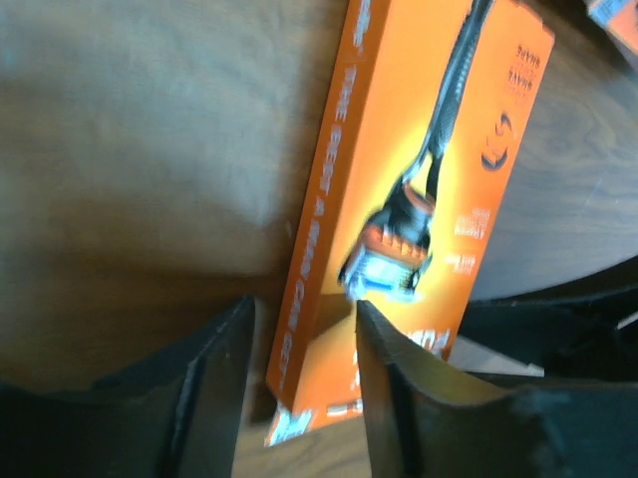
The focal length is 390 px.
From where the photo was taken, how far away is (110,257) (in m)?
0.118

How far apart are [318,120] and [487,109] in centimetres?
7.2

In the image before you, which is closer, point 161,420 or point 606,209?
point 161,420

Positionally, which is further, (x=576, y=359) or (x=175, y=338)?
(x=576, y=359)

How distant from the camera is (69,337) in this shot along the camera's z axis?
0.387ft

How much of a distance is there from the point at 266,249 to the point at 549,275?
0.863 ft

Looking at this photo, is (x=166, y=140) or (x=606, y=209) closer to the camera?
(x=166, y=140)

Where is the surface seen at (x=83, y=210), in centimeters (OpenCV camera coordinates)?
(-6.9, -0.9, 10.9)

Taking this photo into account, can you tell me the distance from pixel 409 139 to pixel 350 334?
0.079 meters

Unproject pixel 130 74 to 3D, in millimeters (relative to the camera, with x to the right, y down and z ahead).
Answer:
(-53, -46, 105)

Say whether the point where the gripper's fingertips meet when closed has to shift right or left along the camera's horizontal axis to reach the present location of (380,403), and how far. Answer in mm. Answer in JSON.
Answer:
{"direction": "right", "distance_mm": 21}

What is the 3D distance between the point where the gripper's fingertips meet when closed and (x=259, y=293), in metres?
0.019

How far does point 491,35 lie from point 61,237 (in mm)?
162

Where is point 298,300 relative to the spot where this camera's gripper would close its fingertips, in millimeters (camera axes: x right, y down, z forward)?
(-2, -2, 2)

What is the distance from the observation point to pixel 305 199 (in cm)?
14.9

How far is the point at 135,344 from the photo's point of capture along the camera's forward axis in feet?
0.429

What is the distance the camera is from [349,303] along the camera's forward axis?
15.2cm

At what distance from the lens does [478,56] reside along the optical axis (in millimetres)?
145

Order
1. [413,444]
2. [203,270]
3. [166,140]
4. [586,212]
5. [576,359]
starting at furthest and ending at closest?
[586,212], [576,359], [203,270], [166,140], [413,444]

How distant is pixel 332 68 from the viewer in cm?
14.0

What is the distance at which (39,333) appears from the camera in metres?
0.113

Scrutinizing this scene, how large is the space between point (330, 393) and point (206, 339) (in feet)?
0.271

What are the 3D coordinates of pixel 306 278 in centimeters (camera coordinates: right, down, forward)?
(-0.7, 1.4, 14.8)

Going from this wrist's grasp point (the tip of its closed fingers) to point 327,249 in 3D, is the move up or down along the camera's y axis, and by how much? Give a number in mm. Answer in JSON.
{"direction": "up", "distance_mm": 22}

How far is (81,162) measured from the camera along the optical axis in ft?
0.345

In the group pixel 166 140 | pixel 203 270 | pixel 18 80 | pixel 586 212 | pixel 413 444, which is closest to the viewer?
pixel 413 444

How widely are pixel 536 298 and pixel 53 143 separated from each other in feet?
0.699
